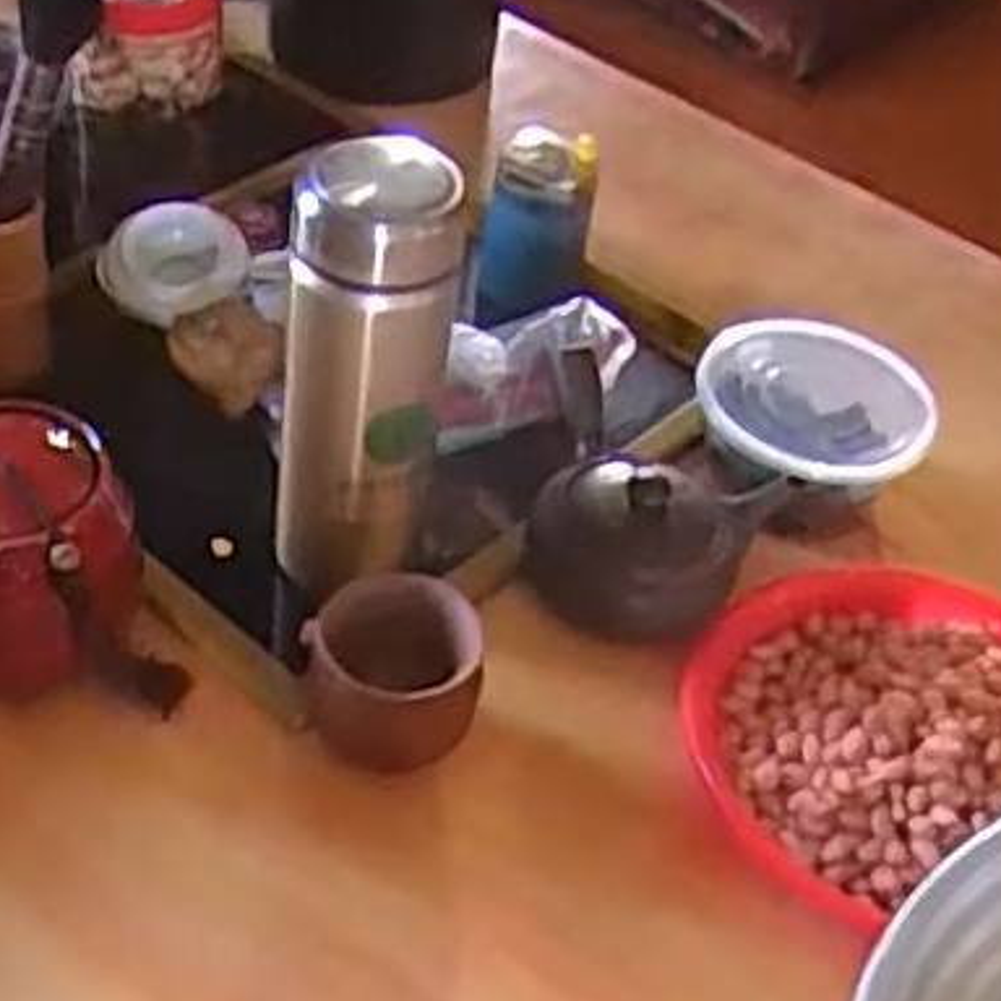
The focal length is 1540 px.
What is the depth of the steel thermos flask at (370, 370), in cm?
64.3
